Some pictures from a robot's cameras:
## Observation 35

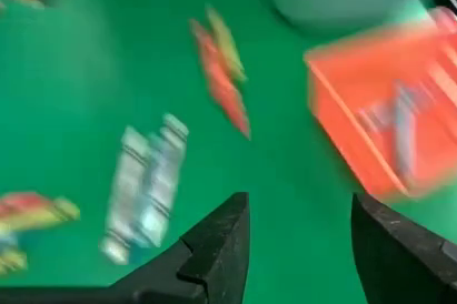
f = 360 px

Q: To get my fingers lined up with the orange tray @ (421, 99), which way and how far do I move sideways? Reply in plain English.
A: Compared with the fingertips, the orange tray @ (421, 99) sits off to the side by 0.123m to the right.
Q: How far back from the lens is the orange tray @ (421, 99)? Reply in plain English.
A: The distance from the camera to the orange tray @ (421, 99) is 0.327m.
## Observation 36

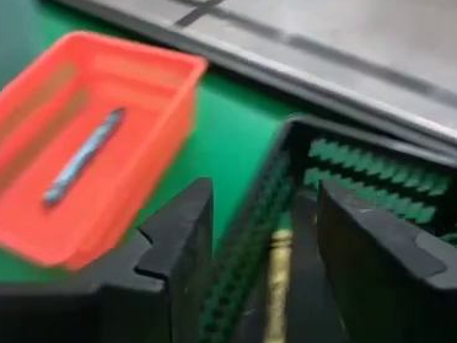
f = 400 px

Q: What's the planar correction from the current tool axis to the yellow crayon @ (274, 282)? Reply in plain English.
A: Depth aside, aligning with the yellow crayon @ (274, 282) needs a move of 0.010m to the right and 0.096m down.
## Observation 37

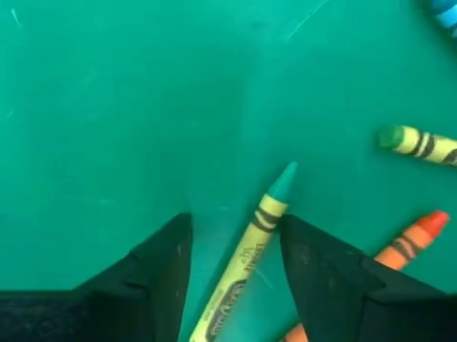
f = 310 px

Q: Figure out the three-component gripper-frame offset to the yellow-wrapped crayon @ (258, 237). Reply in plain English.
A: The end effector reaches the yellow-wrapped crayon @ (258, 237) with its fingertips after moving 0.007m to the right, 0.001m down and 0.005m back.
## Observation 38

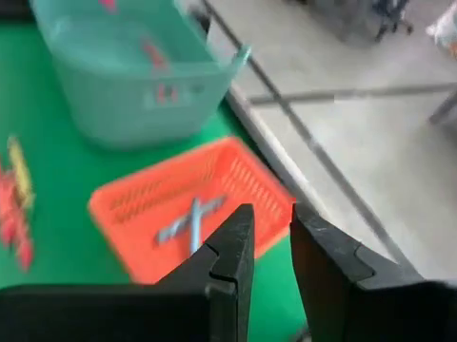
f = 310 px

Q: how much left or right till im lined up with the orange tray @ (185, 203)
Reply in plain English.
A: The TCP must translate sideways to align with the orange tray @ (185, 203), by 0.077m to the left.
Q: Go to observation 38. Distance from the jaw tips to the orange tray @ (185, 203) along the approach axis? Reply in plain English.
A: The forward offset of the orange tray @ (185, 203) from the gripper's fingertips along the approach axis is 0.190m.
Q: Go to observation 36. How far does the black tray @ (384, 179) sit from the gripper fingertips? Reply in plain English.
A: The distance separating the black tray @ (384, 179) from the fingertips is 0.142m.
